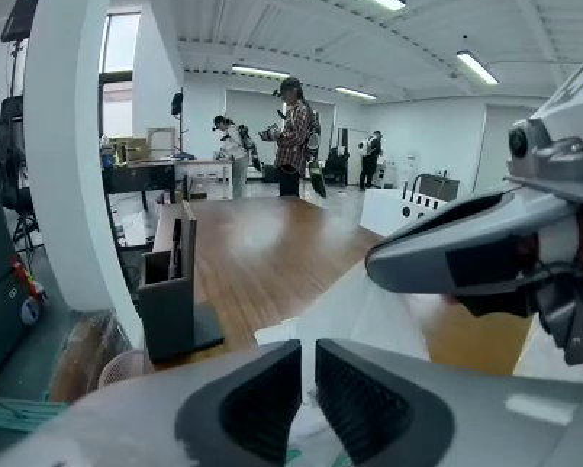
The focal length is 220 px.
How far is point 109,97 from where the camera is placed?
4132mm

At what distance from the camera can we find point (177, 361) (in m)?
0.214

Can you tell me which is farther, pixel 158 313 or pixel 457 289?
pixel 158 313

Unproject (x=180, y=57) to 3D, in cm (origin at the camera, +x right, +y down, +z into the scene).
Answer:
(-216.2, -336.8, 326.2)

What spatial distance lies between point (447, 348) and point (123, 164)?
1604 millimetres

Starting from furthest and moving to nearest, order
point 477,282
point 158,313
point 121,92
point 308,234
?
point 121,92 → point 308,234 → point 158,313 → point 477,282

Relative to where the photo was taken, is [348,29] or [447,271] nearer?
[447,271]

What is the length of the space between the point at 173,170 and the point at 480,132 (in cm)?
519.0

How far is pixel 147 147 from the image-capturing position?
14.171 ft

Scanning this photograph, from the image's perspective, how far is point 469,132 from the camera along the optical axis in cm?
346.8

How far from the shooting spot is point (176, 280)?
0.200m

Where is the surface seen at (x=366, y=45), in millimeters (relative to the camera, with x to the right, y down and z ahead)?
(1170, -2996, 2715)

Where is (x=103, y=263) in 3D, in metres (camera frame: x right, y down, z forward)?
(-0.776, 0.127, 0.749)

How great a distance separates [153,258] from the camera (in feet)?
0.804

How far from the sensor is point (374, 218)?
98.20 inches

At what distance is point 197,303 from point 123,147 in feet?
5.662

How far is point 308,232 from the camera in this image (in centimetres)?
61.0

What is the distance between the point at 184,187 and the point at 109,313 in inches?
62.39

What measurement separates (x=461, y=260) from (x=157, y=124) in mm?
6204

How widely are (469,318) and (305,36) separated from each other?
408.4cm

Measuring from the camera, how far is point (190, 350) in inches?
8.93

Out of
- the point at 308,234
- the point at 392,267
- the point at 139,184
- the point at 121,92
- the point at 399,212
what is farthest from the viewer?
the point at 121,92

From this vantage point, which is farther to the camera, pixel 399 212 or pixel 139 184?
pixel 399 212
